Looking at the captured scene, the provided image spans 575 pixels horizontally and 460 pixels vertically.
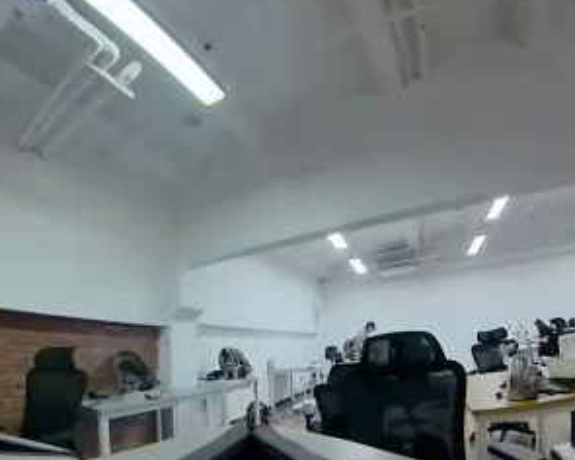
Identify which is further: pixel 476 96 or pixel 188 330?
pixel 188 330

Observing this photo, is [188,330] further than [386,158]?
Yes

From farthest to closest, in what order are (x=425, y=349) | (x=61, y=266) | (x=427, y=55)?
(x=427, y=55)
(x=61, y=266)
(x=425, y=349)

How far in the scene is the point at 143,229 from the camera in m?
3.06

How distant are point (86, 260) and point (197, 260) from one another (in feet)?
4.00

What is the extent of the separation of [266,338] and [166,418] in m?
2.70

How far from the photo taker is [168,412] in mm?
2623

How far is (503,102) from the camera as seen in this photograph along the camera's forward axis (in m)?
2.38

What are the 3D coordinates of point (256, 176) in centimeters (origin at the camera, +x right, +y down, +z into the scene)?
(-33.3, -58.9, 322.2)

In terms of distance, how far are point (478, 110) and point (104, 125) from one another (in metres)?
3.46

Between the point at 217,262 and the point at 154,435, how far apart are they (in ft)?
6.85

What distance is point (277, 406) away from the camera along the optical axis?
5.08m

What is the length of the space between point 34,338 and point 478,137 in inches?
163.02

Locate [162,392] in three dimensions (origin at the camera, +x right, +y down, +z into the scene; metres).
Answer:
(-1.034, 1.344, 2.079)

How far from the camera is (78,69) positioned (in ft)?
4.94

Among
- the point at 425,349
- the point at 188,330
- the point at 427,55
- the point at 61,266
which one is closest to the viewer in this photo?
the point at 425,349

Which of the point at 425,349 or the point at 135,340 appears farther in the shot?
the point at 135,340

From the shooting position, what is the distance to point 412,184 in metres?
2.53

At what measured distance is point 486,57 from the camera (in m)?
2.54

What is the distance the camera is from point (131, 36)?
4.996ft

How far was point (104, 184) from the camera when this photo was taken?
273.3cm

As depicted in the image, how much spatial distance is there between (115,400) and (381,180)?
2.89 meters

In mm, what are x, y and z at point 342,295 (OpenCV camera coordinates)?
(1189, 1379, 6204)
